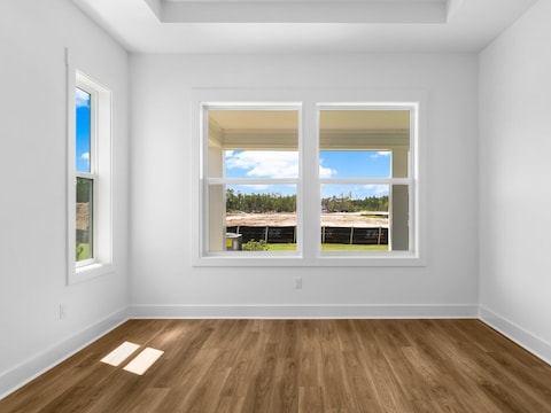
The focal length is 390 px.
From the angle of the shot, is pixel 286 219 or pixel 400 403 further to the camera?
pixel 286 219

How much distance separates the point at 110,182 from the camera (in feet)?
12.5

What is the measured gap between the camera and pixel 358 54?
3.98 m

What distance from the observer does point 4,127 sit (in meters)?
2.55

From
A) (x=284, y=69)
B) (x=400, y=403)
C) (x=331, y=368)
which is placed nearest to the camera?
(x=400, y=403)

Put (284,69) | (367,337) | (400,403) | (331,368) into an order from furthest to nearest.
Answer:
(284,69), (367,337), (331,368), (400,403)

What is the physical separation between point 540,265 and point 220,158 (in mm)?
3162

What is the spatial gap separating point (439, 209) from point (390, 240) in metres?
0.60

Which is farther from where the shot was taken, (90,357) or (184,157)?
(184,157)

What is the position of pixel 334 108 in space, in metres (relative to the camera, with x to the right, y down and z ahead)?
(0.64, -1.05, 4.15)

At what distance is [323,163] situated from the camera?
4181 mm

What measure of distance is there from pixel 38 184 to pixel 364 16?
2.86 metres

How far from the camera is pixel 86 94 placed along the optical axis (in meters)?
3.69

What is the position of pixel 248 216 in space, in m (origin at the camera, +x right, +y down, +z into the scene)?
(-0.28, 0.11, 4.32)

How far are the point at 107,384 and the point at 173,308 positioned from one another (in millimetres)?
1519

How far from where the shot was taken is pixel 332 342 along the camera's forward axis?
327 centimetres

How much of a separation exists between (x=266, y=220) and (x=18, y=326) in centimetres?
232

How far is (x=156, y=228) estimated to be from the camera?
4173 mm

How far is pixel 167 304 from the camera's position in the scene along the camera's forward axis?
164 inches

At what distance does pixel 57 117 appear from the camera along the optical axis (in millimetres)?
3065

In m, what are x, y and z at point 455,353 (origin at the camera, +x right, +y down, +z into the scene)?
(1.40, 1.15, 2.93)

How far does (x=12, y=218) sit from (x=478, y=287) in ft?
13.2

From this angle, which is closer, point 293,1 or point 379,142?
point 293,1
